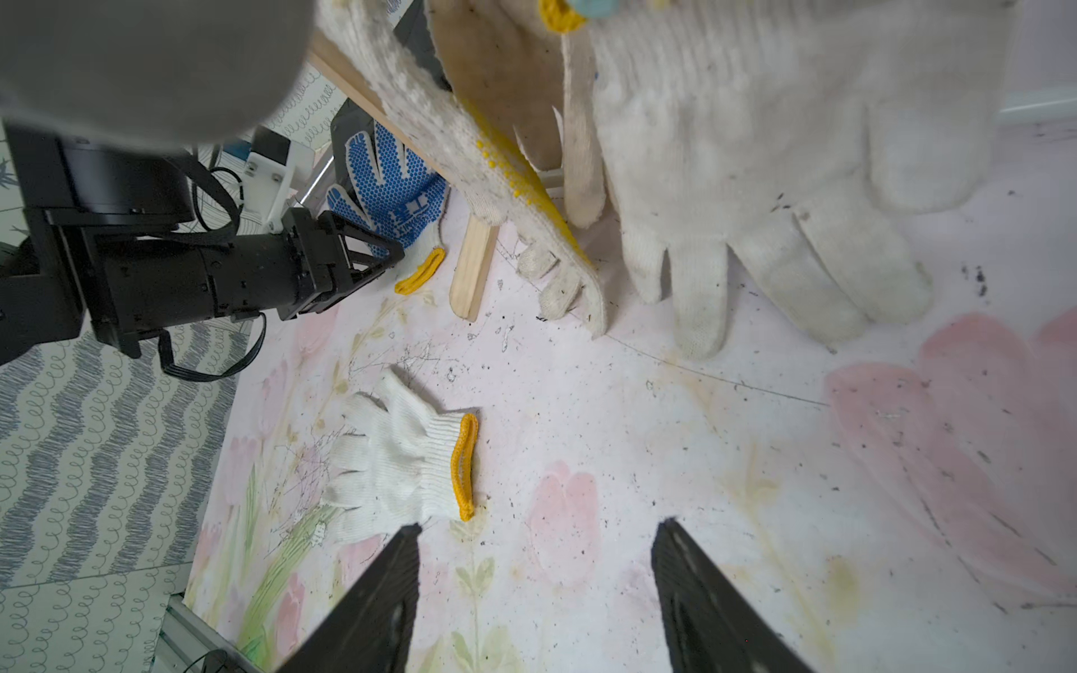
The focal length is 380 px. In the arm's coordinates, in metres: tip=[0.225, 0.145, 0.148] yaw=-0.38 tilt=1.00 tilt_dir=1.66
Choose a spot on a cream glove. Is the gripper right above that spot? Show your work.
Cream glove: pixel (484, 166)
Spot straight below the gripper: (683, 518)
Offset right in the image: about -0.029 m
Offset up in the image: about 0.131 m
Image right, in the arm's axes = (cos(yaw), sin(yaw)) = (cos(-0.38), sin(-0.38)) = (0.929, -0.371)
Image up, in the arm's axes = (-sin(yaw), cos(yaw)) = (0.371, 0.929)
Move = offset right * image right + offset up * image up = -0.029 * (0.929, -0.371) + 0.131 * (0.371, 0.929) = (0.022, 0.132) m
New position = tip + move = (0.225, 0.145) + (0.022, 0.132) = (0.247, 0.277) m
Distance to move = sqrt(0.022^2 + 0.132^2) = 0.134 m
Lined up (within 0.02 m)? 0.134 >= 0.02, so no
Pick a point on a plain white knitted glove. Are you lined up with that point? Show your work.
Plain white knitted glove: pixel (401, 482)
Spot straight below the gripper: (683, 518)
Offset right in the image: about -0.221 m
Offset up in the image: about 0.016 m
Image right, in the arm's axes = (cos(yaw), sin(yaw)) = (cos(-0.38), sin(-0.38)) = (0.929, -0.371)
Image up, in the arm's axes = (-sin(yaw), cos(yaw)) = (0.371, 0.929)
Move = offset right * image right + offset up * image up = -0.221 * (0.929, -0.371) + 0.016 * (0.371, 0.929) = (-0.199, 0.097) m
New position = tip + move = (0.225, 0.145) + (-0.199, 0.097) = (0.026, 0.242) m
Distance to move = sqrt((-0.199)^2 + 0.097^2) = 0.221 m
Lined up (within 0.02 m)? 0.221 >= 0.02, so no
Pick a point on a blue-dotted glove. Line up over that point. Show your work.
Blue-dotted glove: pixel (401, 194)
Spot straight below the gripper: (683, 518)
Offset right in the image: about -0.235 m
Offset up in the image: about 0.279 m
Image right, in the arm's axes = (cos(yaw), sin(yaw)) = (cos(-0.38), sin(-0.38)) = (0.929, -0.371)
Image up, in the arm's axes = (-sin(yaw), cos(yaw)) = (0.371, 0.929)
Move = offset right * image right + offset up * image up = -0.235 * (0.929, -0.371) + 0.279 * (0.371, 0.929) = (-0.115, 0.346) m
New position = tip + move = (0.225, 0.145) + (-0.115, 0.346) = (0.110, 0.491) m
Distance to move = sqrt((-0.115)^2 + 0.346^2) = 0.365 m
Already lined up (within 0.02 m)? 0.365 >= 0.02, so no
